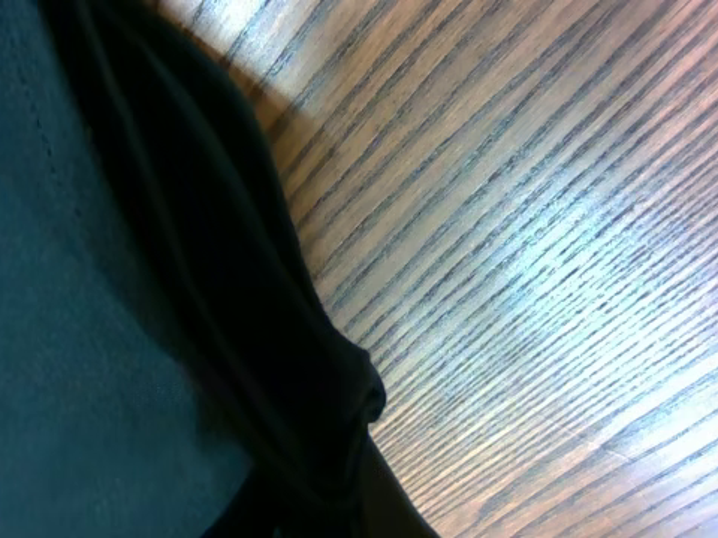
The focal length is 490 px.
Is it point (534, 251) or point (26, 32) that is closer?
point (26, 32)

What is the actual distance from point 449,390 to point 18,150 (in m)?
0.13

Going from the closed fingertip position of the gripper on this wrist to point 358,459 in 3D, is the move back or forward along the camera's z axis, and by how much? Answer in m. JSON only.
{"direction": "back", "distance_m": 0.021}

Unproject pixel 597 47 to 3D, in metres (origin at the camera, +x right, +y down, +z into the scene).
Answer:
(0.049, -0.046, 0.103)

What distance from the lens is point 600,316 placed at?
0.13 metres

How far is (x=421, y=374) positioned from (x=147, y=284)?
8.1cm

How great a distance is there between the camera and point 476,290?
13.1cm

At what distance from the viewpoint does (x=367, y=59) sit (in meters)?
0.10

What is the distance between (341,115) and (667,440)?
0.458 feet

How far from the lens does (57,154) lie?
0.11 metres

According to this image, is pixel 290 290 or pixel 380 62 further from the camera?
pixel 290 290

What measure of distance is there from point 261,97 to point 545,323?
94 millimetres

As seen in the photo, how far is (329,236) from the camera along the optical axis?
123 mm

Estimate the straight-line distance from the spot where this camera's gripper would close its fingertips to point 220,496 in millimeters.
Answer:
89

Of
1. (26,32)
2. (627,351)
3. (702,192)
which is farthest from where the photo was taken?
(627,351)

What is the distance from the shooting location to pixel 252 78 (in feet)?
0.34

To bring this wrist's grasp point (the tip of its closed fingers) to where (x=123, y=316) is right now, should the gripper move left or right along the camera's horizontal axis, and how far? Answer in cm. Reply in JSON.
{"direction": "left", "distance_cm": 5.8}

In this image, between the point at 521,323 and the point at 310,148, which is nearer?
the point at 310,148

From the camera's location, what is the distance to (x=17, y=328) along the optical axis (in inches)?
5.24

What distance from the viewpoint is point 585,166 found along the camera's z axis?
115 mm

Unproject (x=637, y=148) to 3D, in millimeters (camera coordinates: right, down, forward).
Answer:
(62, -27, 113)

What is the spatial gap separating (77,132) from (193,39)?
3.6cm

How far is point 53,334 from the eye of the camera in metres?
0.13

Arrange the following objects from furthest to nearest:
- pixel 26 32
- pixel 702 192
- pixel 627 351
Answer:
pixel 627 351, pixel 702 192, pixel 26 32

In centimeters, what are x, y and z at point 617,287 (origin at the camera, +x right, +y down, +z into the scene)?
(6.6, 0.5, 13.0)

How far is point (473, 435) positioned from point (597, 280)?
0.06 meters

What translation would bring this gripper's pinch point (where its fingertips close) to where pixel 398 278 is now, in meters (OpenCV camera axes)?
(0.018, -0.032, 0.034)
